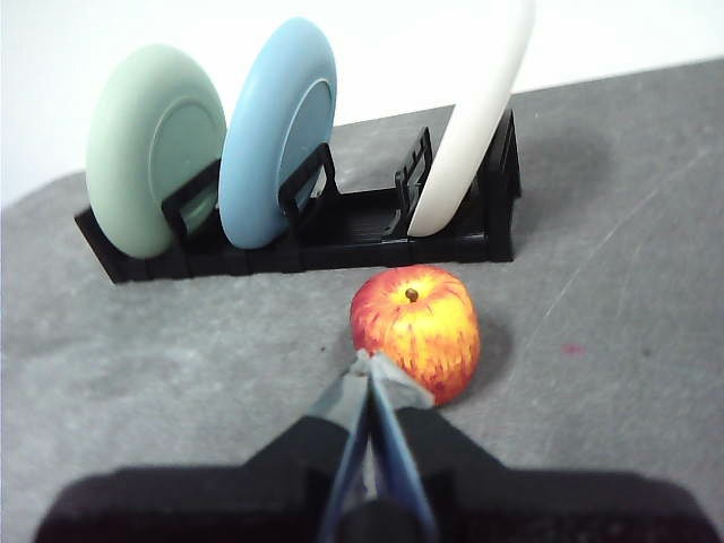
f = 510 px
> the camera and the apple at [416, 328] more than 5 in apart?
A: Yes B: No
A
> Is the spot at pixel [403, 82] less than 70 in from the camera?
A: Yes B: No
A
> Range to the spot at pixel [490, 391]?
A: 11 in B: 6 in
A
